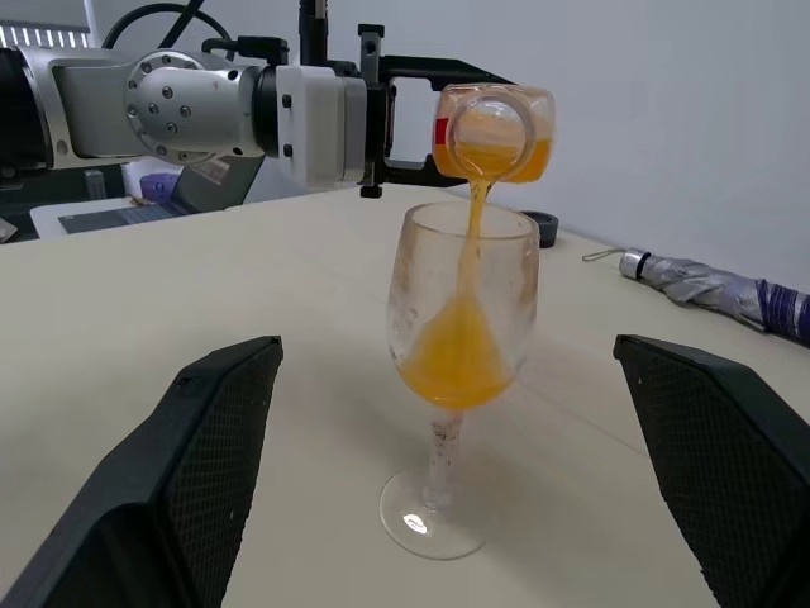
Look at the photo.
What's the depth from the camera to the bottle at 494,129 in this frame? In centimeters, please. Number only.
21.0
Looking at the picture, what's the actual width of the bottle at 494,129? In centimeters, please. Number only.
5.2
